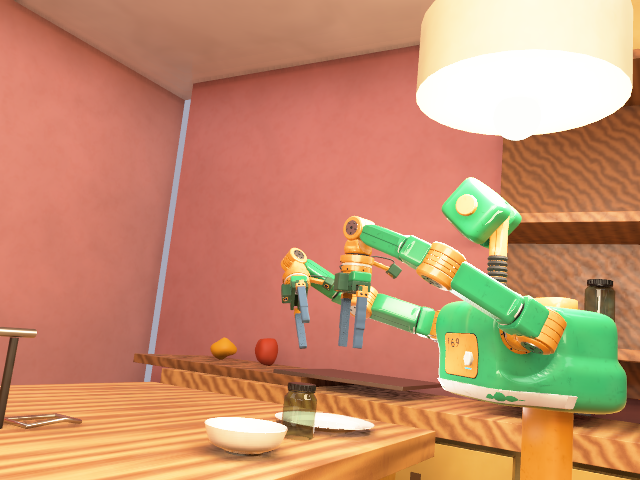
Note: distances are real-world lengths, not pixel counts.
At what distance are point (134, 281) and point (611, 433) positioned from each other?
2.795 m

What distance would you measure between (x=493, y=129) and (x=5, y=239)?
8.186 feet

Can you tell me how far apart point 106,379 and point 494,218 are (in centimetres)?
288.1

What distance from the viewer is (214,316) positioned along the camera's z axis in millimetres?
3253

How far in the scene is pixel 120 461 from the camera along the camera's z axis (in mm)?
930

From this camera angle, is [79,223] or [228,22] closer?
[228,22]

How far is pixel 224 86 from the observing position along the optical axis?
356.1 centimetres

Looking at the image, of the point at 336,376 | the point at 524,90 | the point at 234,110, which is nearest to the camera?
the point at 524,90

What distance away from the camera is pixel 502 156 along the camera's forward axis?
249.1 centimetres

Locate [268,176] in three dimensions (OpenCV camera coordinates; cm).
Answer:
(-29.2, -36.0, 325.8)

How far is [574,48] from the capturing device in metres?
1.040

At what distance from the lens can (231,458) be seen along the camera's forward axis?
1.030 meters

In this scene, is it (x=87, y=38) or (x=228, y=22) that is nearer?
(x=228, y=22)

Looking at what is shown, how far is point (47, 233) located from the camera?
3.082m

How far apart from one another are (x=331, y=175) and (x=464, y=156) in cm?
71.1

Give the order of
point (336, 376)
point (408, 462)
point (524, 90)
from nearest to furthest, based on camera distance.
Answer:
1. point (524, 90)
2. point (408, 462)
3. point (336, 376)

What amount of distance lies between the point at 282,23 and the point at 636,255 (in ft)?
6.327

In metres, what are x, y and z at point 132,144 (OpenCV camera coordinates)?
(-1.172, -0.597, 3.589)

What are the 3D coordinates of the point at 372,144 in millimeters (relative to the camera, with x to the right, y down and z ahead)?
(271, -494, 2968)

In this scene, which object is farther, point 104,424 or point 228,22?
point 228,22

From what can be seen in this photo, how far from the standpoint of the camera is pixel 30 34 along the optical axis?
299.2cm

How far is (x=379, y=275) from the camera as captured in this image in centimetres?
280.7

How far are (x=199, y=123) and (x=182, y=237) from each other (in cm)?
73.0
